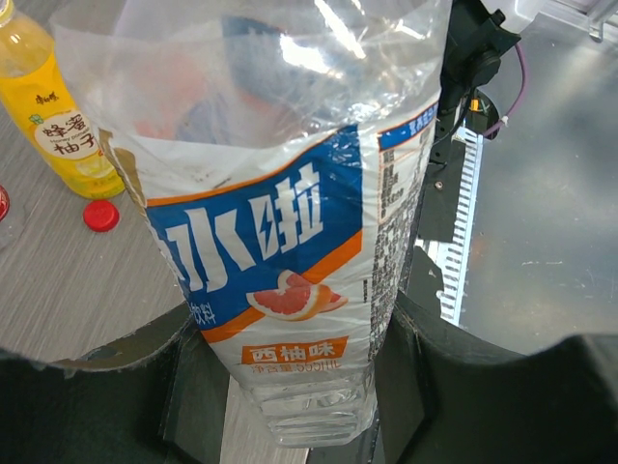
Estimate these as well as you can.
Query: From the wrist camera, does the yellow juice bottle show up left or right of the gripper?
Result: Left.
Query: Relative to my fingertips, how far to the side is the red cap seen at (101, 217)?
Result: Left by 7.9 inches.
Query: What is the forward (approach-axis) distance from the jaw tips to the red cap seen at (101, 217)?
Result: 6.8 inches.
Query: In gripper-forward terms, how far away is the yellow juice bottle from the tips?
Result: 6.0 inches.
